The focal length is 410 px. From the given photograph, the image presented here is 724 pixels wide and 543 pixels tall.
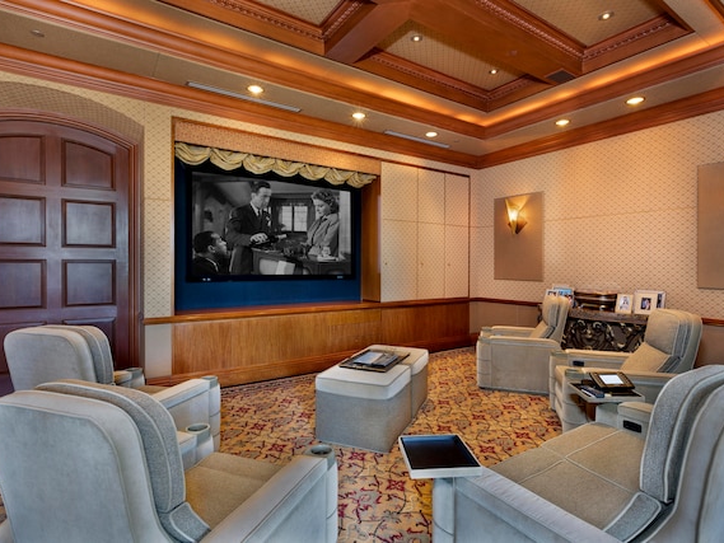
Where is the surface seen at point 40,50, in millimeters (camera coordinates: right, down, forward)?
(-2577, -1776, 3330)

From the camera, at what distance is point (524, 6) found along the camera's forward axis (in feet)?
10.7

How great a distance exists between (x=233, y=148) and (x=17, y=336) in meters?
2.84

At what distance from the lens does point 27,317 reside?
12.1 ft

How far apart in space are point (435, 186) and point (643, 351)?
3.64 m

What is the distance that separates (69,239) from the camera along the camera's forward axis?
385 cm

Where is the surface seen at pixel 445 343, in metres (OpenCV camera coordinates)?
(1.30, 1.12, 6.24)

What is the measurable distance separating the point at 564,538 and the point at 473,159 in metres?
6.03

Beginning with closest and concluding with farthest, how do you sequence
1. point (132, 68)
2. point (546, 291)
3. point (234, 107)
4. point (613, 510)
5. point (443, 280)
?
point (613, 510)
point (132, 68)
point (234, 107)
point (546, 291)
point (443, 280)

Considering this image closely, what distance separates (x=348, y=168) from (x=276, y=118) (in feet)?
3.59

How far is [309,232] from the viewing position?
5494 mm

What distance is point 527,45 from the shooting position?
3.51m

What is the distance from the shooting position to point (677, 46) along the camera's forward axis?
3.54 meters

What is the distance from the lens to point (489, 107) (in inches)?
202

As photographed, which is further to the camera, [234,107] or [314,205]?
[314,205]

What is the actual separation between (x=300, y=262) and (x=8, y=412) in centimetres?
443

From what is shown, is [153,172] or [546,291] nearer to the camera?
[153,172]

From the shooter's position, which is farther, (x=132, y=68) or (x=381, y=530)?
(x=132, y=68)

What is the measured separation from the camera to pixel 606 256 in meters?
4.90

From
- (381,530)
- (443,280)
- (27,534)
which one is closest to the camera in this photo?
(27,534)

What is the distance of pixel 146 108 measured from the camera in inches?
154

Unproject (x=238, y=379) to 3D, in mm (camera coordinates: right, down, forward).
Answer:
(-1351, 1187, 4504)

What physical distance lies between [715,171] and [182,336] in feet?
18.5
